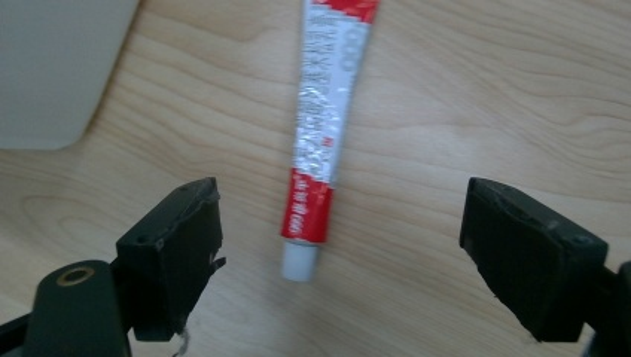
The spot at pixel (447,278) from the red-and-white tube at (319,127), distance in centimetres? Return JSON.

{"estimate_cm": 9.3}

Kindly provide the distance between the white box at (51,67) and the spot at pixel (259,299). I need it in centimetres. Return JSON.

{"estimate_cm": 12.7}

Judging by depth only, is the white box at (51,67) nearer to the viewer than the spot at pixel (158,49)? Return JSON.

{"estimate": true}

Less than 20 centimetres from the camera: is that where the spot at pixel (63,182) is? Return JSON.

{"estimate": true}

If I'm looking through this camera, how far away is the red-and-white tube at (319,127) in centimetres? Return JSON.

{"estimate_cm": 13.7}

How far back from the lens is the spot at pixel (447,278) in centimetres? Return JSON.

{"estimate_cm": 15.2}

